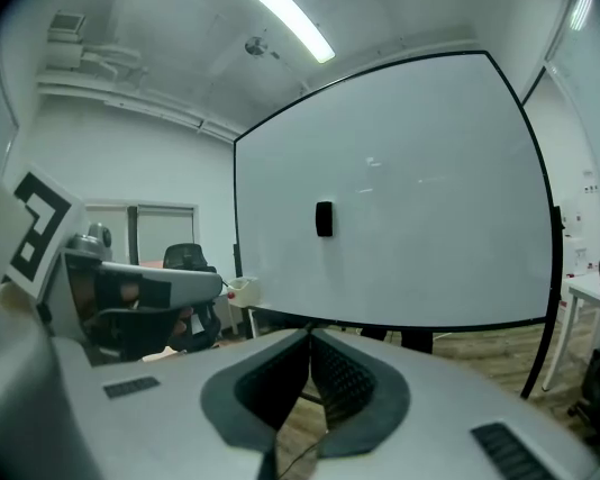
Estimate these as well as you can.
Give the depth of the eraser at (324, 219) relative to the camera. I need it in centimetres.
51
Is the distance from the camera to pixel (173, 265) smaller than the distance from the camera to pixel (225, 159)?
Yes
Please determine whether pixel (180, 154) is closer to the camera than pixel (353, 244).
No
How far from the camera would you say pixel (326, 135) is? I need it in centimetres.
54
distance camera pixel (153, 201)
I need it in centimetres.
162
